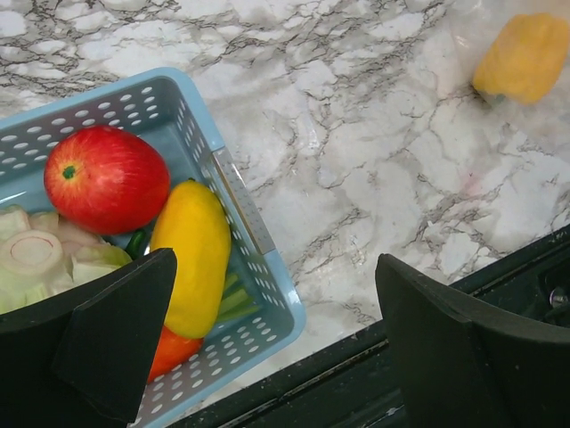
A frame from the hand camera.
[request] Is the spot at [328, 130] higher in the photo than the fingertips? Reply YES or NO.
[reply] YES
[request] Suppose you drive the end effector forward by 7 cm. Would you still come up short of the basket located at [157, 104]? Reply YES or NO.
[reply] YES
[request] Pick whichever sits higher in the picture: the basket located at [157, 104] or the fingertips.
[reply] the basket located at [157, 104]
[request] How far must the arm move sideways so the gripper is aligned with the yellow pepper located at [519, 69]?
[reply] right: 23.8 cm
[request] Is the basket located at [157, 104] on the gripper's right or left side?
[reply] left
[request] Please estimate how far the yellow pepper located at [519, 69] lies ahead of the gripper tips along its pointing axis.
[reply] about 25.3 cm
